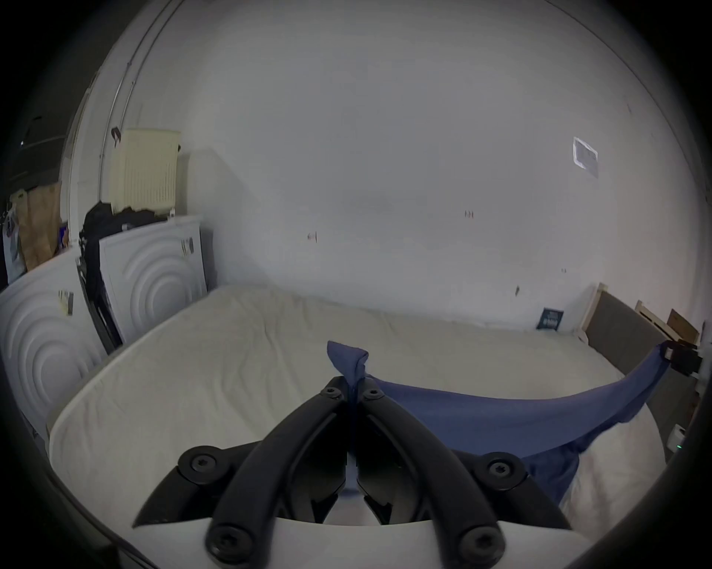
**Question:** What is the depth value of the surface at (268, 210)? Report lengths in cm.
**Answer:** Around 89.5 centimeters.

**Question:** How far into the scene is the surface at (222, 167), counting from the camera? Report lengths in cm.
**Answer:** About 85.1 centimeters.

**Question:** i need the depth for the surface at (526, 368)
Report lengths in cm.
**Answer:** About 54.7 centimeters.

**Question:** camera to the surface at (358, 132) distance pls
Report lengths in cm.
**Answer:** Looks like 71.0 centimeters.

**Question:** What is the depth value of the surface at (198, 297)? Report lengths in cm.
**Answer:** I'd estimate 92.6 centimeters.

